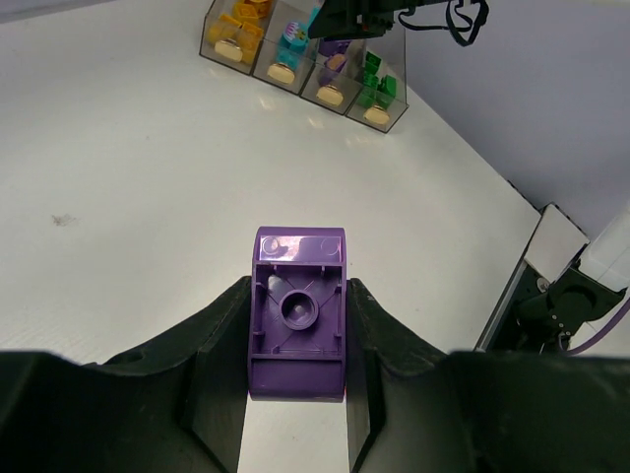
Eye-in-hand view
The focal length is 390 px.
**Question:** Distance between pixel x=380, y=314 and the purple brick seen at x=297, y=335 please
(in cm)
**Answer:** 3.3 cm

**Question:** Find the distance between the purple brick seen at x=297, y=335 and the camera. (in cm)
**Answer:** 12.5 cm

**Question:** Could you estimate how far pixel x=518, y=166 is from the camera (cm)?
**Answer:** 73.9 cm

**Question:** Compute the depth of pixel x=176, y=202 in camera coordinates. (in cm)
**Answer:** 43.8 cm

